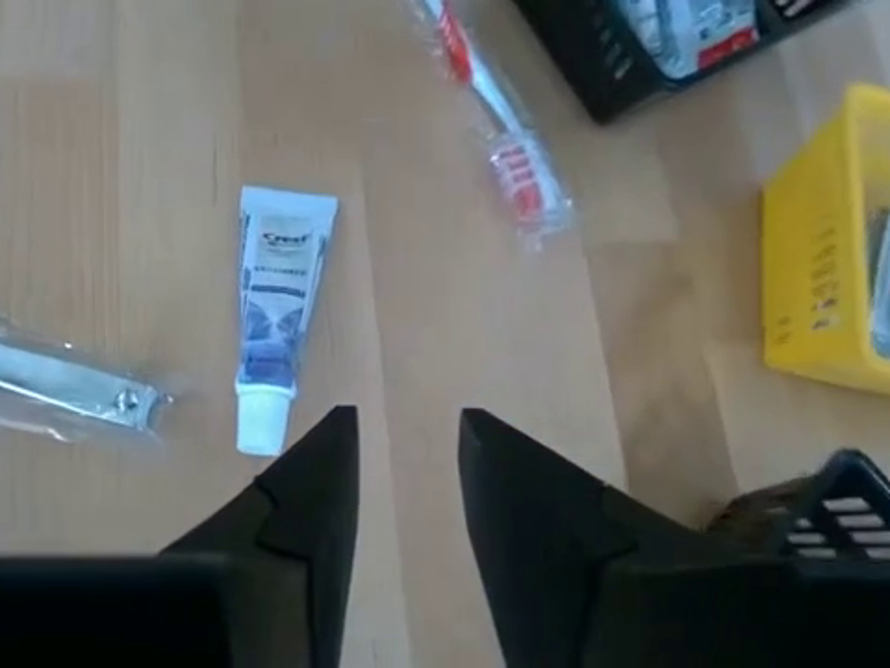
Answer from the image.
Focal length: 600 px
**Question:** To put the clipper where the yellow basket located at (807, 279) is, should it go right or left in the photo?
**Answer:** Right

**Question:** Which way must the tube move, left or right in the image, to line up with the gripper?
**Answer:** Right

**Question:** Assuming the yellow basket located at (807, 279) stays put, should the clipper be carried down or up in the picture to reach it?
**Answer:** Up

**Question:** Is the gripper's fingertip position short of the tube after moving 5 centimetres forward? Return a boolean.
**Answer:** True

